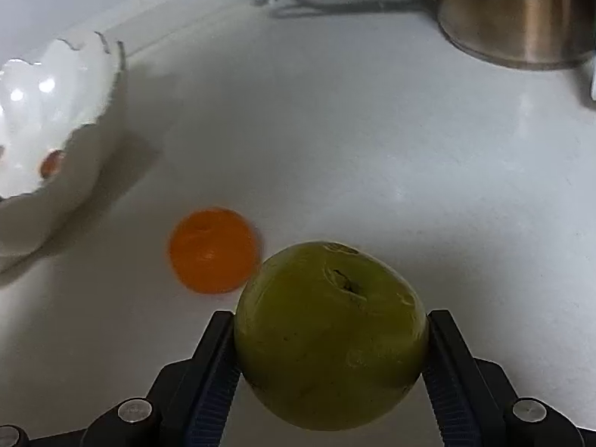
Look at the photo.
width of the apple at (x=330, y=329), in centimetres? 4.5 cm.
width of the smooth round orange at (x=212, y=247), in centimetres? 4.4 cm.
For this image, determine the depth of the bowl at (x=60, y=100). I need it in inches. 15.0 in.
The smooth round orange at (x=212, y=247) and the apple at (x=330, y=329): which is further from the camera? The smooth round orange.
